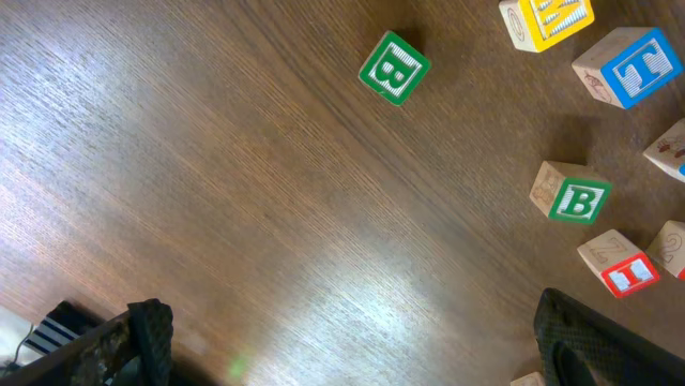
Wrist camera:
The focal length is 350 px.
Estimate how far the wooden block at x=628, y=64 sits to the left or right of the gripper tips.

From here, 15.1 centimetres to the right.

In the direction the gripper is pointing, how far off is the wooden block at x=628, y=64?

12.2 centimetres.

